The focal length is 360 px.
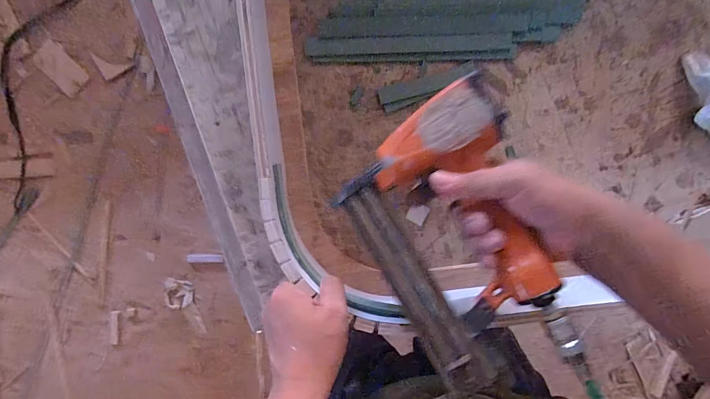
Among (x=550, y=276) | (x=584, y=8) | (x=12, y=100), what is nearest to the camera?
(x=550, y=276)

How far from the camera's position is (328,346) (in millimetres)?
323

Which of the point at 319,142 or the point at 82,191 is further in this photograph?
the point at 82,191

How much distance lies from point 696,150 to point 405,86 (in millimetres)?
366

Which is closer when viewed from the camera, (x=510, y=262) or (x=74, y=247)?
(x=510, y=262)

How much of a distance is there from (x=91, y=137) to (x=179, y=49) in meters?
0.996

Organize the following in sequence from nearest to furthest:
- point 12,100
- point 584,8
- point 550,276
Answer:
1. point 550,276
2. point 584,8
3. point 12,100

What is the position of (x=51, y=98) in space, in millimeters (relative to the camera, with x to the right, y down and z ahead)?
(-972, -324, 1165)

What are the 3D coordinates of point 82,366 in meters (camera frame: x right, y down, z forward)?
(-0.900, 0.551, 1.201)

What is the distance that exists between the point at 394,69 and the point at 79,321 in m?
1.356

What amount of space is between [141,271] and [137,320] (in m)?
0.174

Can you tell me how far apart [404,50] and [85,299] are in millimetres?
1331

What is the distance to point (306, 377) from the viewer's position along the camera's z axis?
311 mm

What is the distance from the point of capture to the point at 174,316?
126.6 cm

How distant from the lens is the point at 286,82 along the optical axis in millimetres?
439

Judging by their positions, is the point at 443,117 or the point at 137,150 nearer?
the point at 443,117

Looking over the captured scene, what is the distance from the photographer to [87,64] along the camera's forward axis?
116.4 cm

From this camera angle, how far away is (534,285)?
0.305 meters

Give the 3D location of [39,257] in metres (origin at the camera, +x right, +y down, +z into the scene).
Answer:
(-1.014, 0.187, 1.168)

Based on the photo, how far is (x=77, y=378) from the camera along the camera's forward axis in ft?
3.908

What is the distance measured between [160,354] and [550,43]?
1427 mm

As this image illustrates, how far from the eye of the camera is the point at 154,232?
1.218m

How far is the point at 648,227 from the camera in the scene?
0.449 m
